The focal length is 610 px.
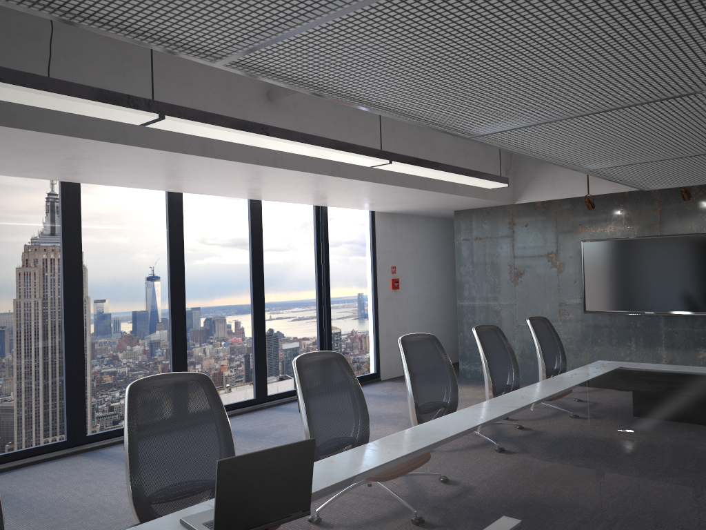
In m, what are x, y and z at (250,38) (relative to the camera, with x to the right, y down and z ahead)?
(-0.31, -0.69, 1.87)

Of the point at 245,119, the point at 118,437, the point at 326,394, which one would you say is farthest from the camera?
the point at 118,437

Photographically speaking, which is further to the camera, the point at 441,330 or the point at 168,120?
the point at 441,330

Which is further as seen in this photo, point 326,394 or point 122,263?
point 122,263

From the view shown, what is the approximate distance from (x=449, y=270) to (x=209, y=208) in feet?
16.7

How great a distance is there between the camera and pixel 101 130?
410cm

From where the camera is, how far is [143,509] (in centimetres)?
251

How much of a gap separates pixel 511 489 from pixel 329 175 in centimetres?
394

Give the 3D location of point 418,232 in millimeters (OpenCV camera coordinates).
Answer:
(1093, -543, 10146)

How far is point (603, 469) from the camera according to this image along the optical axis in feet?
8.29

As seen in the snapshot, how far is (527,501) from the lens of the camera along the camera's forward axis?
2206mm

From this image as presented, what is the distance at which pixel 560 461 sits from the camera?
2657 millimetres

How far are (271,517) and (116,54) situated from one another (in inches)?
135

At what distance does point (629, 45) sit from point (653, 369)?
3.65 metres

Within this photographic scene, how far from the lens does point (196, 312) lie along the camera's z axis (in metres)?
6.92

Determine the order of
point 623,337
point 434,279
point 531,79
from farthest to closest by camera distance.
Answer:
point 434,279 > point 623,337 > point 531,79

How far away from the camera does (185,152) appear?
15.1 feet

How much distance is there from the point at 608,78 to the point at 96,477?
478 cm

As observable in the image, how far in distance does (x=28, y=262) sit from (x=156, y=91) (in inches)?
89.6

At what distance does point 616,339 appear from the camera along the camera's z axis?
25.6 feet

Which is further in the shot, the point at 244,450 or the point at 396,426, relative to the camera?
the point at 396,426

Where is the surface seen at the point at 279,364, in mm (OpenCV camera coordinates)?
(-940, 1267, 7831)

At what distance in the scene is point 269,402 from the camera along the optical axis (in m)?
7.61
